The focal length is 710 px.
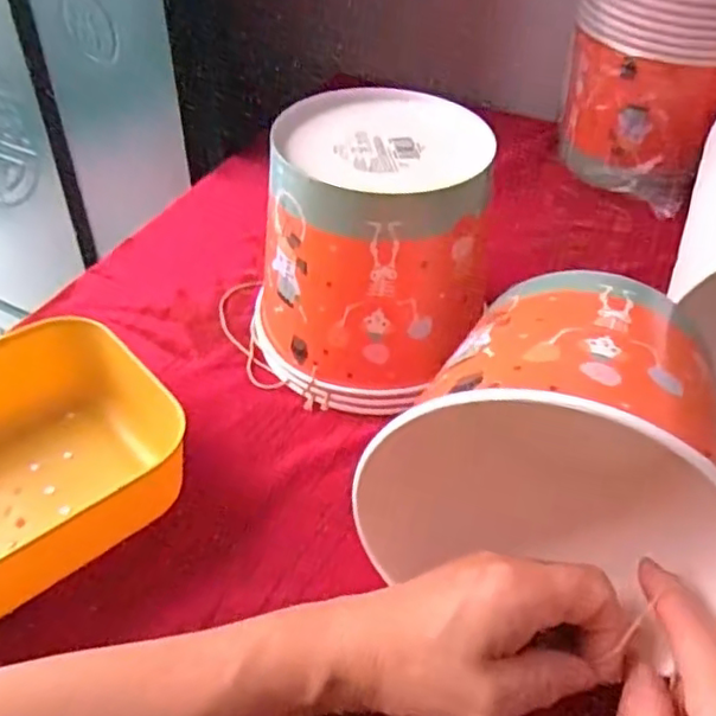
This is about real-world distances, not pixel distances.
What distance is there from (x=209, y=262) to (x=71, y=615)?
0.30 meters

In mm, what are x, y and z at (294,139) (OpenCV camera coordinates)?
(-37, -129, 417)

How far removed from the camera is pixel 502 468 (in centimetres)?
36.0

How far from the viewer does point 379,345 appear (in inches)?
16.84

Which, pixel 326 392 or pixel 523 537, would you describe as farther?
pixel 326 392

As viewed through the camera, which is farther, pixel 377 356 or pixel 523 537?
pixel 377 356

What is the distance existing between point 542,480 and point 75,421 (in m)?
0.28

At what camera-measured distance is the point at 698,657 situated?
0.27 metres

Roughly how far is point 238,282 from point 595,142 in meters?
0.36

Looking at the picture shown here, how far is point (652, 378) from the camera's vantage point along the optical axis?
0.28 metres

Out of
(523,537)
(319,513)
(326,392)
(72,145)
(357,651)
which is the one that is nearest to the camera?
(357,651)

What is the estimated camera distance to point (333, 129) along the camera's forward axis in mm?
433

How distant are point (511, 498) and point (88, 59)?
0.62 metres

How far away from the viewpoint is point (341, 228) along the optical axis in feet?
1.27

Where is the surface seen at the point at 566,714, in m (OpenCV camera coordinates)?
(0.090, 0.154, 0.307)

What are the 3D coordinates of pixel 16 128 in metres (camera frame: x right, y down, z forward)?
(-0.395, -0.265, 0.817)

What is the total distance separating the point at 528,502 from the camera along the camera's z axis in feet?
1.19

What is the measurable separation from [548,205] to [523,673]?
0.46 metres

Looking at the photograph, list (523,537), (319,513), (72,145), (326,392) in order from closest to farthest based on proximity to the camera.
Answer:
(523,537)
(319,513)
(326,392)
(72,145)

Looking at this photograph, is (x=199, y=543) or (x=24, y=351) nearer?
(x=199, y=543)

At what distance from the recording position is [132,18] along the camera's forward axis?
65.5cm

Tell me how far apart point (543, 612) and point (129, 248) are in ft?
1.48

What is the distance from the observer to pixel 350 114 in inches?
17.61
